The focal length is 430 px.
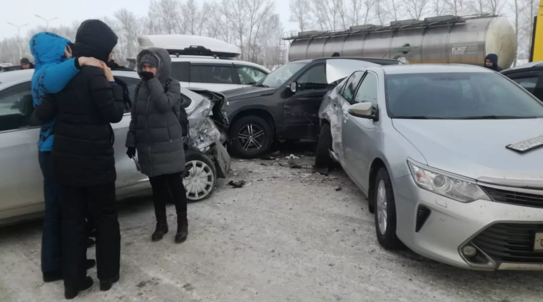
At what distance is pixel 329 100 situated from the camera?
6281 mm

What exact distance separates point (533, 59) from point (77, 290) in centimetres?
1172

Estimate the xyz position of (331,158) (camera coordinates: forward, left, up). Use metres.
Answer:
(6.32, -0.88, -0.11)

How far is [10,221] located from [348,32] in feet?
47.7

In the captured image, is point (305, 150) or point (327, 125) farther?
point (305, 150)

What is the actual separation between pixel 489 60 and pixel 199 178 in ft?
20.9

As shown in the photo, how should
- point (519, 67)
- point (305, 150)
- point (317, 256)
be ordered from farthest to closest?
point (305, 150) > point (519, 67) > point (317, 256)

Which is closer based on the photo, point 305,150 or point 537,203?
point 537,203

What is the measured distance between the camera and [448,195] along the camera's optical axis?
282 cm

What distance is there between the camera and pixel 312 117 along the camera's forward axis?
24.0 feet

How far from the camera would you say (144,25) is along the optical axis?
62656mm

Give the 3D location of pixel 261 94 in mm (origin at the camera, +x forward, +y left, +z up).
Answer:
(7191, 159, 949)

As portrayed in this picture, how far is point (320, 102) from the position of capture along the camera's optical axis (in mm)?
7375

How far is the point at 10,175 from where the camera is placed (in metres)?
3.64

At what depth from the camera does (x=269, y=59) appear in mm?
47188

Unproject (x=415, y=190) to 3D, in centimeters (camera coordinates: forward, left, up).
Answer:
(297, -100, -28)

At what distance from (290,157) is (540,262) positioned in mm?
4696

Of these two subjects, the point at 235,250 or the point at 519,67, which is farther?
the point at 519,67

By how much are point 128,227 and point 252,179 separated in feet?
6.78

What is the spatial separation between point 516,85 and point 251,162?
3.99 m

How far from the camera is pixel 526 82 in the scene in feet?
19.6

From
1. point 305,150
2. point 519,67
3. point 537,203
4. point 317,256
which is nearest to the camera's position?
point 537,203

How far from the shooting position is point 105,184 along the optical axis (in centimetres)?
297
